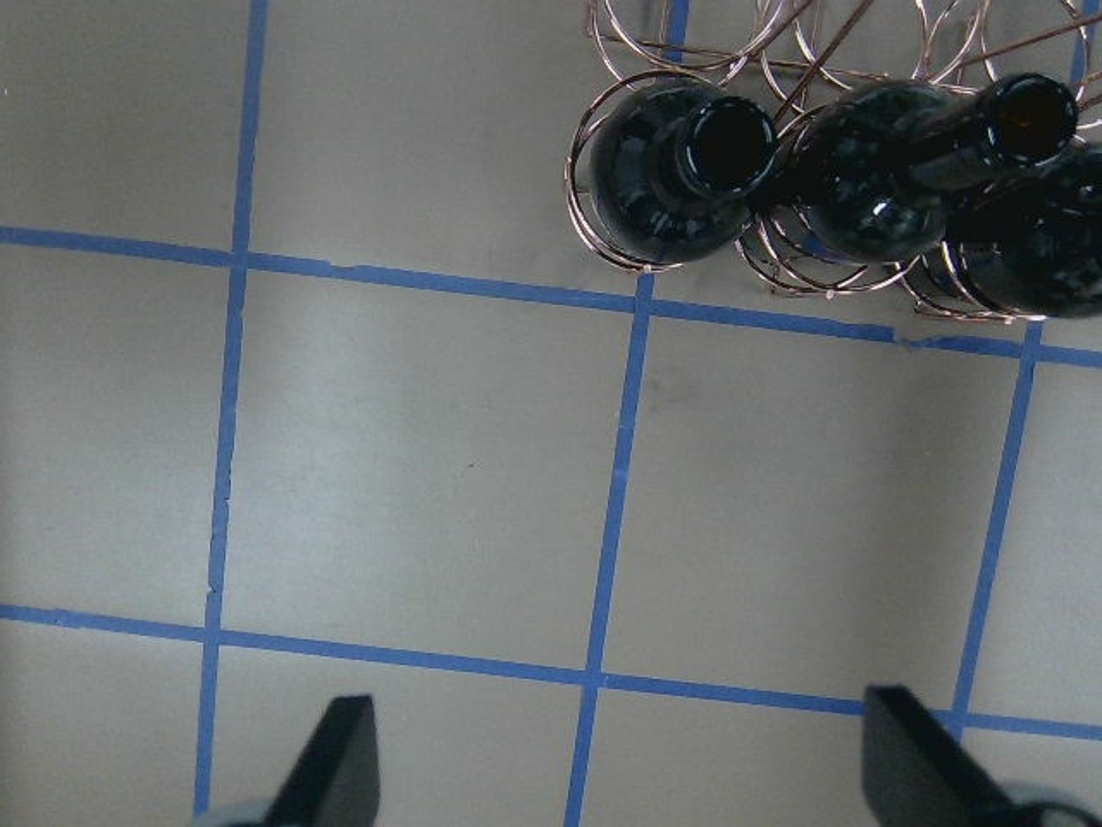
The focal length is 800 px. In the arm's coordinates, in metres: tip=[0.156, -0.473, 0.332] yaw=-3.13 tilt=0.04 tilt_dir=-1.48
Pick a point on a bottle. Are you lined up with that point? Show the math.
Bottle: at (682, 150)
Where the gripper would land: (578, 468)
Error right in the picture ≈ 0.027 m
Error up in the picture ≈ 0.127 m
Picture right, in the arm's axes = (cos(yaw), sin(yaw)) = (cos(-3.13), sin(-3.13)) = (-1.000, -0.012)
Picture up, in the arm's axes = (-sin(yaw), cos(yaw)) = (0.012, -1.000)
Move = error right · picture right + error up · picture up = 0.027 · (-1.000, -0.012) + 0.127 · (0.012, -1.000) = (-0.025, -0.127) m
New position = tip + move = (0.156, -0.473) + (-0.025, -0.127) = (0.131, -0.600) m
Length of the move = √((-0.025)² + (-0.127)²) = 0.129 m
Lined up (within 0.02 m)? 0.129 ≥ 0.02, so no
